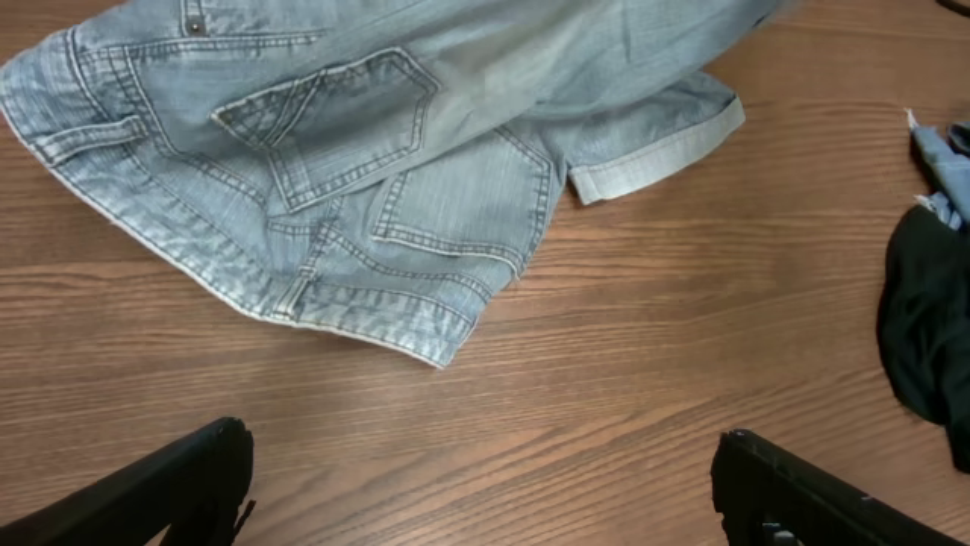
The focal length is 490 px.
- Should the gripper translate right or left in the image frame to increase separation from the denim garment seen at <328, 146>? Return JSON.
- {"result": "right"}
- With the denim hem seen at <614, 179> as the goal, is the required motion of the denim garment seen at <328, 146> to the left or to the right in the image? Return JSON.
- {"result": "right"}
- If the camera-carrying gripper advances 20 centimeters, do the fingertips stop short of the point even with the denim garment seen at <328, 146>? Return JSON.
- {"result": true}
